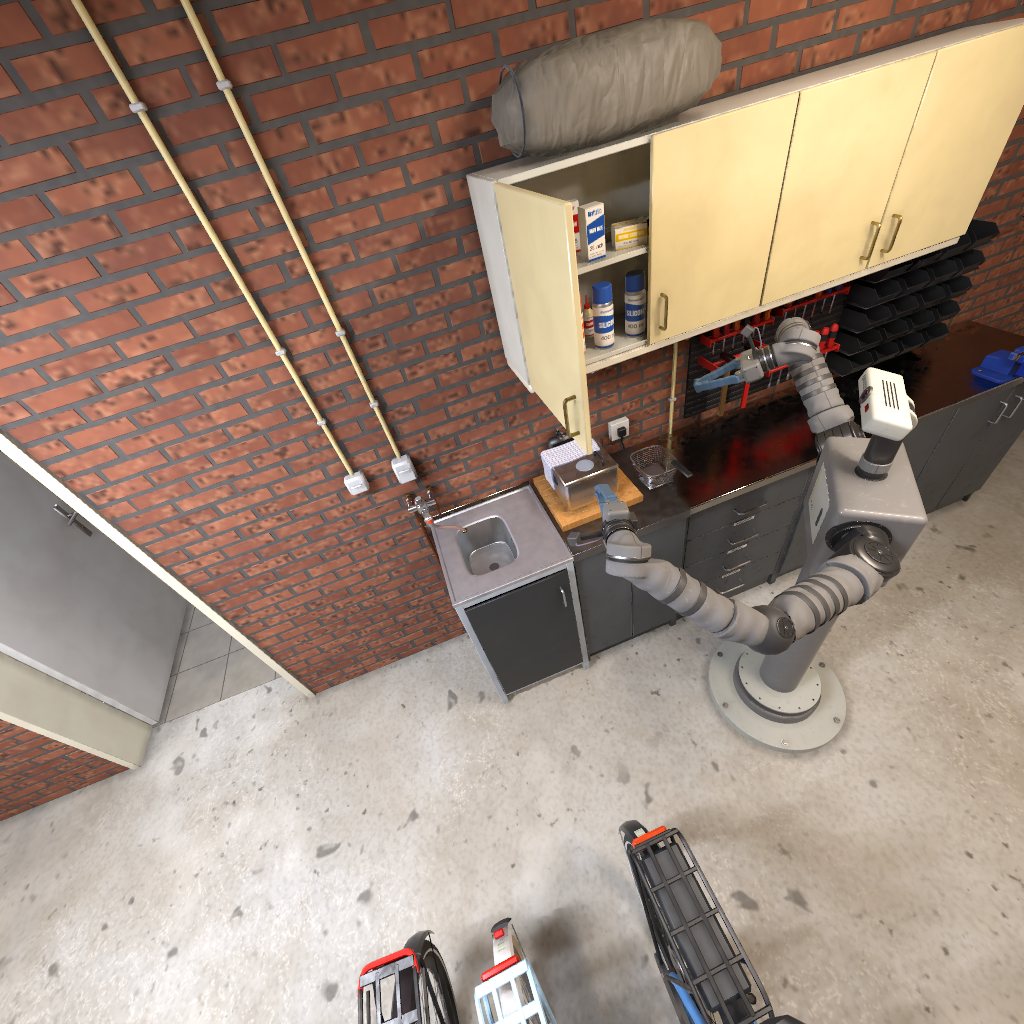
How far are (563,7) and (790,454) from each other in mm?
1587

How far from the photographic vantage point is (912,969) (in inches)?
54.24

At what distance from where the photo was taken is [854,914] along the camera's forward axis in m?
1.483

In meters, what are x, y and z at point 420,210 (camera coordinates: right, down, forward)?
(-0.254, -0.837, 1.224)

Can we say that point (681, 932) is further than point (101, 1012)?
No

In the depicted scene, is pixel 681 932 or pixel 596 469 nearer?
pixel 681 932

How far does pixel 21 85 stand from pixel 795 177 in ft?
5.944

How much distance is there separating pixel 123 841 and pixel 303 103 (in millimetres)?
3065

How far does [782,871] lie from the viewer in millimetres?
1590

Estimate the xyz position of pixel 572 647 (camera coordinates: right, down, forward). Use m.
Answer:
(0.280, 0.627, 2.042)

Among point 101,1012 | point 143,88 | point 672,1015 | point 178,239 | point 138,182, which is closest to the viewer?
point 143,88

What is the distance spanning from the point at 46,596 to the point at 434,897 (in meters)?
2.304

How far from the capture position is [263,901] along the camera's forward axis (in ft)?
6.000

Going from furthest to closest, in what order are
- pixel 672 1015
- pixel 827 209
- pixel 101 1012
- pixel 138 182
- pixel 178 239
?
pixel 101 1012 > pixel 672 1015 > pixel 827 209 > pixel 178 239 > pixel 138 182

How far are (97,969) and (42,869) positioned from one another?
2.132ft

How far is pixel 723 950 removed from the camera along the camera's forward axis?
0.999 m

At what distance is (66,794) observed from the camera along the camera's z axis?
2.325 meters

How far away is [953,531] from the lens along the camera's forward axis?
2.401 metres

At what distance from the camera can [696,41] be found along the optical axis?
1000 mm

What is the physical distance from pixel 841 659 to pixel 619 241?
2067 millimetres

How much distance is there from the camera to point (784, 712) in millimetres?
1825

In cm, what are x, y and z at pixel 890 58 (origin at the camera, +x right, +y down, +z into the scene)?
(102.1, -122.3, 119.0)

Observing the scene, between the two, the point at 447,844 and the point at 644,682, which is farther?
the point at 644,682
